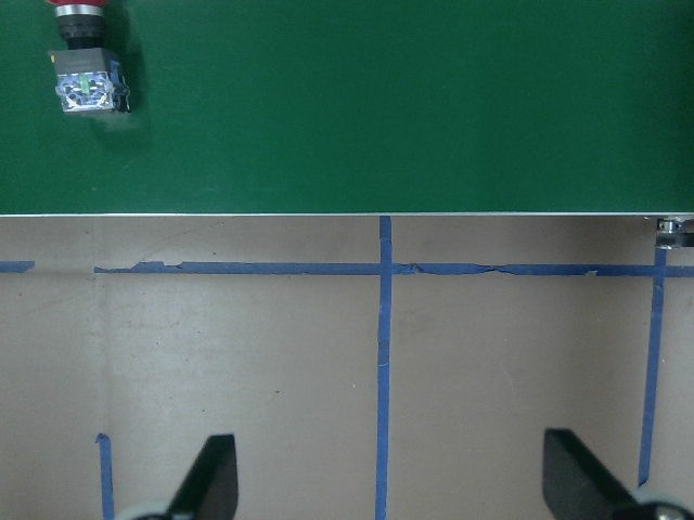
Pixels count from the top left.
The depth of the green belt at <381, 109> is 35.3 cm.
In the left-right direction, the red button at <85, 64> is displaced from the claw by 18.6 cm left.
Moving straight along its axis, the tool tip reaches the level of the red button at <85, 64> after 18.9 cm.
